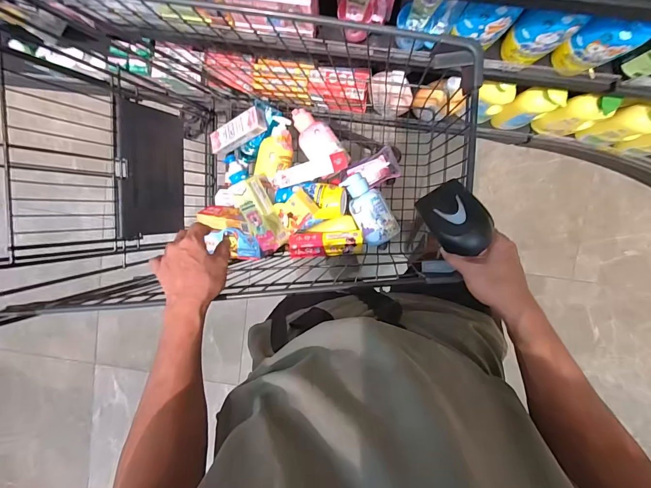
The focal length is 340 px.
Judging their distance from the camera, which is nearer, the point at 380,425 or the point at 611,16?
the point at 380,425

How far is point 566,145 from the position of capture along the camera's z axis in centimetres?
108.0

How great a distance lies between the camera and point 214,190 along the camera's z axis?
86.4 cm

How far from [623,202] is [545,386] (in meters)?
1.167

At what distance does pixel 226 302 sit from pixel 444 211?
105.7 cm

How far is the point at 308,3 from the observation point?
0.624 m

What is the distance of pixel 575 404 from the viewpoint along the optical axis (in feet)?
1.093

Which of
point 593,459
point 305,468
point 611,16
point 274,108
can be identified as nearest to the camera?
point 305,468

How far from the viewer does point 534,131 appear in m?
1.026

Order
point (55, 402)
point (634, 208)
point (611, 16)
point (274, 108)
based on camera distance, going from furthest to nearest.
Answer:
1. point (55, 402)
2. point (634, 208)
3. point (274, 108)
4. point (611, 16)

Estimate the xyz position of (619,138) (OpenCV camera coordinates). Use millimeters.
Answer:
(816, -293, 934)

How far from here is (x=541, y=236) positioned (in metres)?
1.235

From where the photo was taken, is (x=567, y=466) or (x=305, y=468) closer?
(x=305, y=468)

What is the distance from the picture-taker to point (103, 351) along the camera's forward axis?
1.317m

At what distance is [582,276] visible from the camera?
123.1 cm

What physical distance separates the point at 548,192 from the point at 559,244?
0.636 ft

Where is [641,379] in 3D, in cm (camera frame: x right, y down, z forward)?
(121.6, 52.2, 129.3)

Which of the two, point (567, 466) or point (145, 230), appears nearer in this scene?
point (567, 466)

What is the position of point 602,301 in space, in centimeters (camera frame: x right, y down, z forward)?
(101.4, 21.2, 123.1)

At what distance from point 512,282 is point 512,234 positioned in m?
0.952

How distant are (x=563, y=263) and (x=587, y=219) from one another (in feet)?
0.571

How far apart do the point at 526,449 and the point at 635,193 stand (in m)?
1.285

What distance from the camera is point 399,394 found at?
0.939 ft
